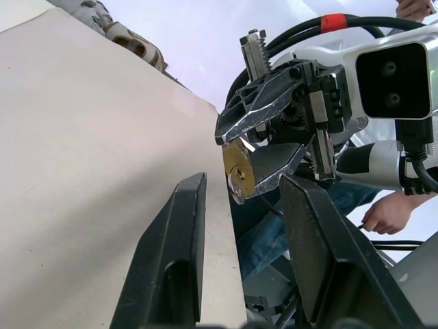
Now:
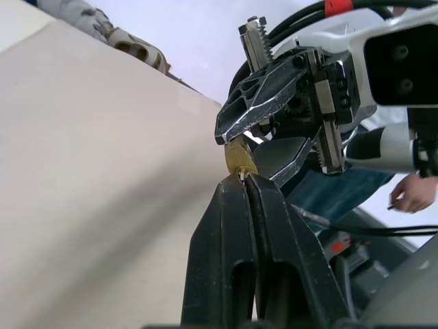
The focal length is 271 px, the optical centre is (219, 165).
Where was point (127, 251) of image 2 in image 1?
[111, 246]
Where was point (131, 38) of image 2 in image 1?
[130, 34]
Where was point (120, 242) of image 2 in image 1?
[104, 237]
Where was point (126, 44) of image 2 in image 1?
[125, 39]
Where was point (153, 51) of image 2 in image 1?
[151, 49]
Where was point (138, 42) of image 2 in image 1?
[137, 38]
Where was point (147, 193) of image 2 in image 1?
[136, 190]
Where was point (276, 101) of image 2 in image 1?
[273, 107]
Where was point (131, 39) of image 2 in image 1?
[129, 34]
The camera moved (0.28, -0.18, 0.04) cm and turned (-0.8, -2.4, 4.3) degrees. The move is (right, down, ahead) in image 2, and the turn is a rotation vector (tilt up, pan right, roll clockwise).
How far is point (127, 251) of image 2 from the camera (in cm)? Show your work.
Match in image 1: (111, 246)
Lens distortion: small
Without the rotation = (111, 246) rotated by (0.8, 2.4, -4.3) degrees = (130, 248)
Parallax in x = 130 − 127 = 3 px, too small to triangulate
Depth ≈ 22.6 cm
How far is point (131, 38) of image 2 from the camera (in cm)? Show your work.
Match in image 1: (130, 34)
Lens distortion: small
Without the rotation = (130, 34) rotated by (0.8, 2.4, -4.3) degrees = (132, 38)
Parallax in x = 132 − 131 = 1 px, too small to triangulate
Depth ≈ 82.0 cm
